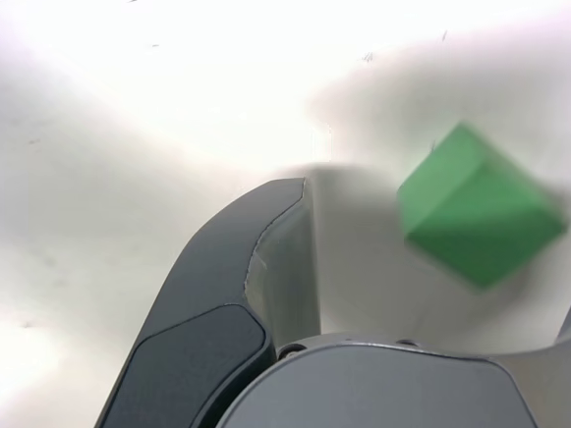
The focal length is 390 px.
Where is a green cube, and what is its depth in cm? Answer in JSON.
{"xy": [474, 211], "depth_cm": 12.9}
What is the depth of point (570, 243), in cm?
17.0
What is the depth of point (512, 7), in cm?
12.8
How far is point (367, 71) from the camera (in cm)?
14.6
